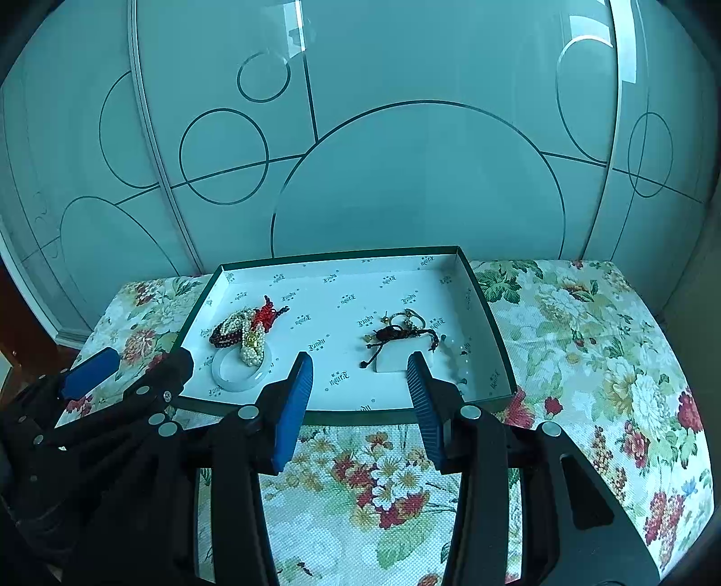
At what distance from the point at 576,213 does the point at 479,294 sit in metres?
0.28

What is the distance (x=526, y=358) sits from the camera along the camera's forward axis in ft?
0.81

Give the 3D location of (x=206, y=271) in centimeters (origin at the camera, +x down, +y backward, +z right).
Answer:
(-3.6, -46.2, -28.9)

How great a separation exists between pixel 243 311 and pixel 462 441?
291mm

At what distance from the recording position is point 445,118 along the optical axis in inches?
11.38

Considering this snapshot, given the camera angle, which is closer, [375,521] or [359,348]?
[375,521]

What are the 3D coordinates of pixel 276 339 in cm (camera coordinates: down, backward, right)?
(5.4, -29.7, -9.5)

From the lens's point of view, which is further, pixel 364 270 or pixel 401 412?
pixel 364 270

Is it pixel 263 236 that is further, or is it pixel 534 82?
pixel 263 236

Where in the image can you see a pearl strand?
(250,351)

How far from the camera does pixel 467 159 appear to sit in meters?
0.32

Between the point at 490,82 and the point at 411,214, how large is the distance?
0.23 metres

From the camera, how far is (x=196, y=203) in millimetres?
373

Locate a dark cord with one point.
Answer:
(389,333)

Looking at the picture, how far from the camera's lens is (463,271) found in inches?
12.81

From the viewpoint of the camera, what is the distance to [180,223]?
0.39 metres

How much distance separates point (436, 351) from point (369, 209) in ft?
0.72

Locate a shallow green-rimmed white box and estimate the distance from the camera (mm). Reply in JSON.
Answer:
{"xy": [341, 417], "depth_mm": 200}

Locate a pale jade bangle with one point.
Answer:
(226,377)

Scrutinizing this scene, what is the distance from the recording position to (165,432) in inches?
2.42

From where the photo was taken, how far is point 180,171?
335 mm
